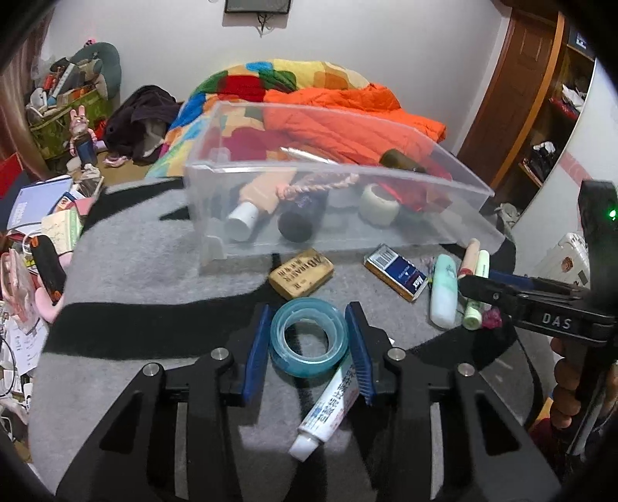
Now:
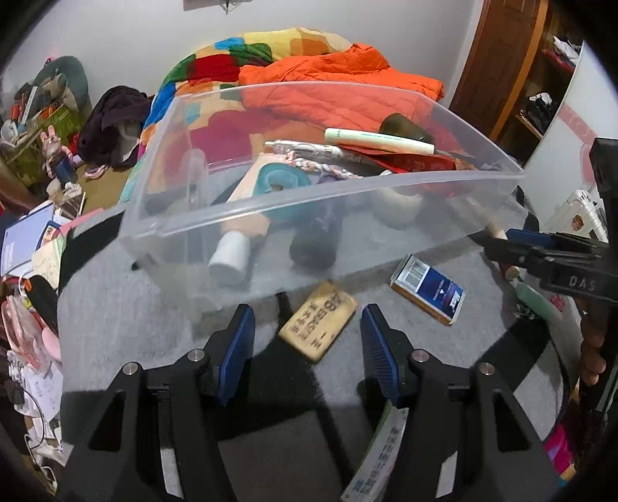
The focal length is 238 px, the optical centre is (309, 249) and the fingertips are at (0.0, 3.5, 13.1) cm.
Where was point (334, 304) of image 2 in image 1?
[315, 263]
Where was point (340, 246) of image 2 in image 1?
[322, 230]
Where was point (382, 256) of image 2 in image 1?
[359, 244]
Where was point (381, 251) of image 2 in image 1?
[360, 240]
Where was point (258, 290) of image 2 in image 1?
[258, 250]
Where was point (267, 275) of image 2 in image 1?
[266, 241]
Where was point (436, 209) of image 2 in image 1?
[413, 220]
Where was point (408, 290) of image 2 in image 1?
[377, 267]
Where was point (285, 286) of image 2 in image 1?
[279, 250]
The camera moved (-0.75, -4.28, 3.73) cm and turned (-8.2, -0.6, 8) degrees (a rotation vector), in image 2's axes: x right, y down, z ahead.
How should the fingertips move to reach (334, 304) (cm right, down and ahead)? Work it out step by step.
Match in image 1: (315, 263)
Lens distortion: small
Corrected for the turn = (315, 263) rotated by (8.2, 0.6, -8) degrees = (317, 228)
Parallax in y = 228 - 304 = -76 px
Pixels from centre = 228 - 249 = -21 px
Depth = (focal length * move down - pixels from centre * move ahead) / parallax = (238 * (-4.28) - (-21) * 3.73) / (-76) = (-1018.64 - (-78.33)) / (-76) = -940.31 / (-76) = 12.4 cm
Right of the camera = (x - centre x) * depth / focal length = (334 - 309) * 12.4 / 238 = 1.3 cm
Down from the camera = (y - centre y) * depth / focal length = (304 - 249) * 12.4 / 238 = 2.9 cm
From the fingertips = (right, down, depth) - fingertips = (1.3, 2.9, 12.4) - (0.0, 3.5, 13.1) = (1.3, -0.6, -0.7) cm
Between the fingers? yes
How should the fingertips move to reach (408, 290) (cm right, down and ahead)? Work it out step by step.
Match in image 1: (377, 267)
Lens distortion: small
Corrected for the turn = (377, 267) rotated by (8.2, 0.6, -8) degrees = (379, 223)
Parallax in y = 223 - 290 = -67 px
Pixels from centre = 223 - 249 = -26 px
Depth = (focal length * move down - pixels from centre * move ahead) / parallax = (238 * (-4.28) - (-26) * 3.73) / (-67) = (-1018.64 - (-96.98)) / (-67) = -921.66 / (-67) = 13.8 cm
Right of the camera: about 6.2 cm
Down from the camera: about 2.6 cm
From the fingertips = (right, down, depth) - fingertips = (6.2, 2.6, 13.8) - (0.0, 3.5, 13.1) = (6.2, -0.9, 0.7) cm
Between the fingers? no
